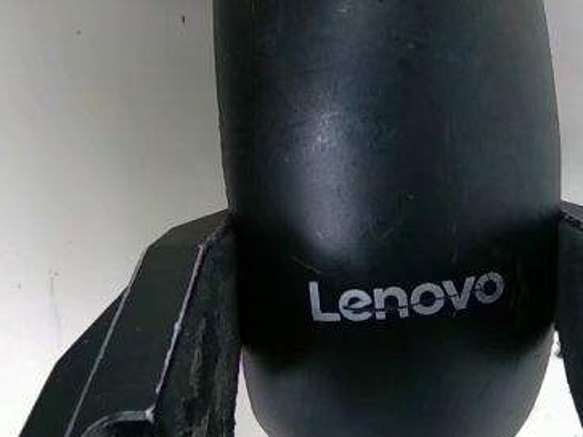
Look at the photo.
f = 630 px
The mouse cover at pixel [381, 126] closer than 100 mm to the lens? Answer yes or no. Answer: Yes
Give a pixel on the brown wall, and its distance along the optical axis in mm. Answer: This photo doesn't show any brown wall.
